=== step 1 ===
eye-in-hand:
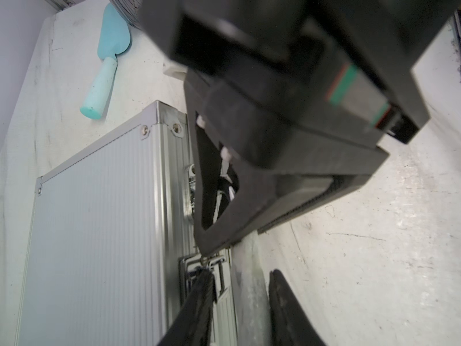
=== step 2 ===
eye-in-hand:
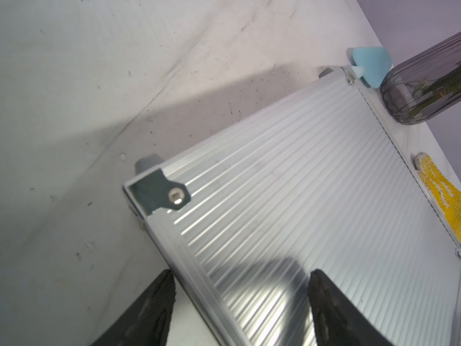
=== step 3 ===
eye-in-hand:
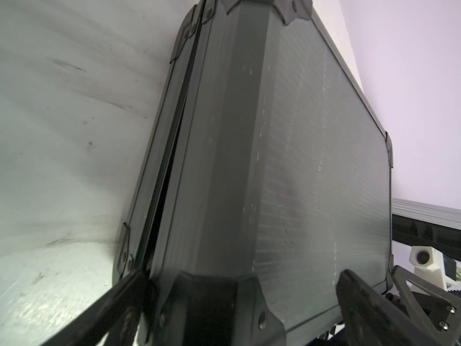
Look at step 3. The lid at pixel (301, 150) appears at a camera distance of 0.127 meters.
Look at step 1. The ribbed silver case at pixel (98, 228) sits 0.147 meters from the camera.
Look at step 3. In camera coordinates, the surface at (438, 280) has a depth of 0.266 meters.
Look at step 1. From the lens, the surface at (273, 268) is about 0.175 meters away.
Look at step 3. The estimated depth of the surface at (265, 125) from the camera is 0.096 meters.
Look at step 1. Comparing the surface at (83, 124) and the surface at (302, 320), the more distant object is the surface at (83, 124).
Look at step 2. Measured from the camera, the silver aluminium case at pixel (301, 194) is 0.110 meters away.
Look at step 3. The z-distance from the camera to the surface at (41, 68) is 0.127 meters.
